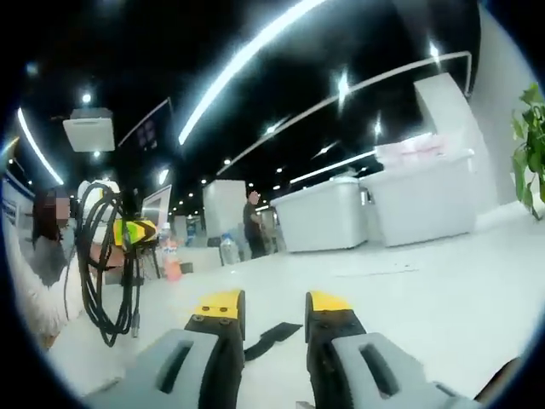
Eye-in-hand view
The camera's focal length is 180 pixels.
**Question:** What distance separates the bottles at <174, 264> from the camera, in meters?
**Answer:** 0.520m

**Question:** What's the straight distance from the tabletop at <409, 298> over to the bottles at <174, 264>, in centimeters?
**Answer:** 65.0cm

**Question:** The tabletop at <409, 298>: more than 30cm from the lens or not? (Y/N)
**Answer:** N

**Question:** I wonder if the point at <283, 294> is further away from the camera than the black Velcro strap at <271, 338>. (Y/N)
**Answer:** Y

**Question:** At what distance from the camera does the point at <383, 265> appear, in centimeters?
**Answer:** 35.5cm

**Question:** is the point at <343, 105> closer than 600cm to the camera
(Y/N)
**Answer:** Y

